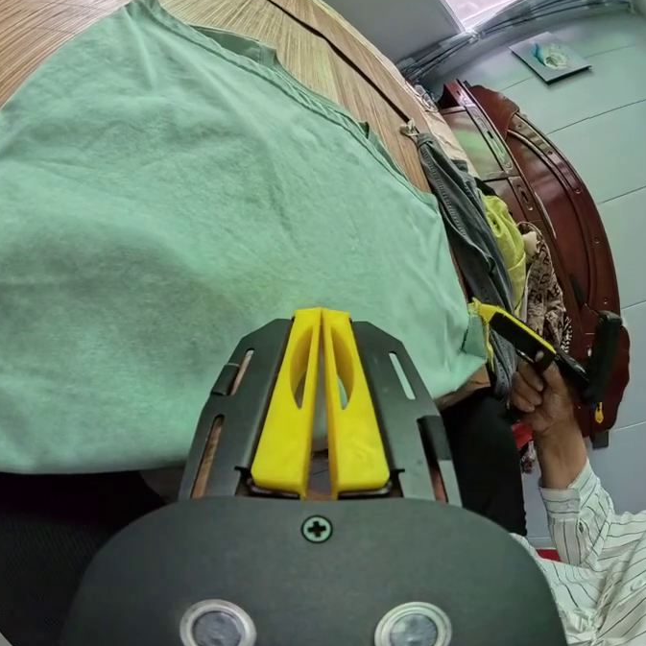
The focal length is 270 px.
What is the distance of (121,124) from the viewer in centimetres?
11.1

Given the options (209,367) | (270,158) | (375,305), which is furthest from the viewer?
(375,305)

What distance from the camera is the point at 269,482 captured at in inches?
2.40

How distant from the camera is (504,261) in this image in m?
0.635

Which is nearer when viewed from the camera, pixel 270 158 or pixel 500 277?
pixel 270 158

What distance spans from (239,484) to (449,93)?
263.7cm

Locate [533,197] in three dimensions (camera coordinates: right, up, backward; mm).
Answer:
(1219, 720, -1189)

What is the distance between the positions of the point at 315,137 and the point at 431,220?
1.047 ft

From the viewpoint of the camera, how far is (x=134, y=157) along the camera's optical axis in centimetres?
11.9

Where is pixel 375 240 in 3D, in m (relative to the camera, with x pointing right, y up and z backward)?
(0.060, 0.094, -0.298)

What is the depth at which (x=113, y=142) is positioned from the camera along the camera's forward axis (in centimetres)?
10.8

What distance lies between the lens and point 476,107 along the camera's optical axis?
1.428m

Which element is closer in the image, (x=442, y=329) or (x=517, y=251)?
(x=442, y=329)

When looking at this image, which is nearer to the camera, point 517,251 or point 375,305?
point 375,305

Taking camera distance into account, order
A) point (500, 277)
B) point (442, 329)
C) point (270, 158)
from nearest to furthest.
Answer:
point (270, 158), point (442, 329), point (500, 277)

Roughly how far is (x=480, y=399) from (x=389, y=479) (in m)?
0.594

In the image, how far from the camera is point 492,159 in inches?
52.56

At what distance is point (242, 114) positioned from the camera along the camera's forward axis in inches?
7.44

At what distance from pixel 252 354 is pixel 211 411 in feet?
0.090

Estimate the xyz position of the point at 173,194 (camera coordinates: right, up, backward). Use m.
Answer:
(-0.089, 0.076, -0.136)

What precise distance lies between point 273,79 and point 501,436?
73.4cm

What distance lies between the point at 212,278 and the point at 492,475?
1.864 feet

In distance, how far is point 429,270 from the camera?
408mm
